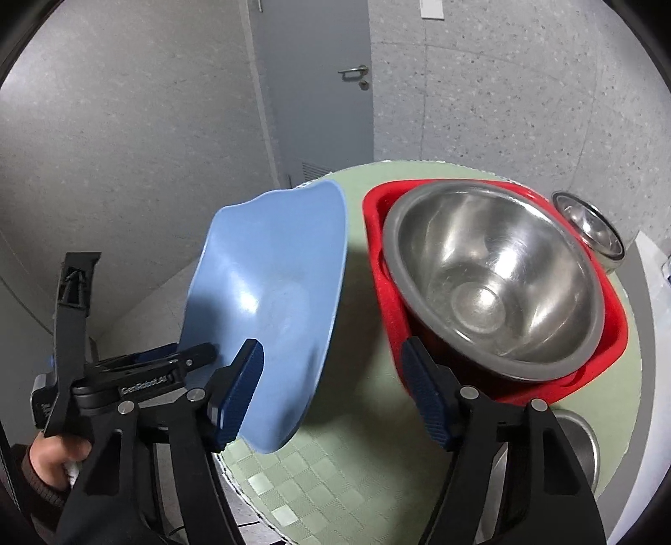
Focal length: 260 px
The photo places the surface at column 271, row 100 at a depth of 51.5 inches.
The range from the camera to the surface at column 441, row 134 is 30.5 inches.
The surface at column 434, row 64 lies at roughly 23.7 inches from the camera.
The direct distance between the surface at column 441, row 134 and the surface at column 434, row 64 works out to 10.6 inches.
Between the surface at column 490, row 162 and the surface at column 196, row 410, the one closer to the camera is the surface at column 196, row 410.
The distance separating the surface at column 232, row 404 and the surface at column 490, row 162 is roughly 37.4 inches.
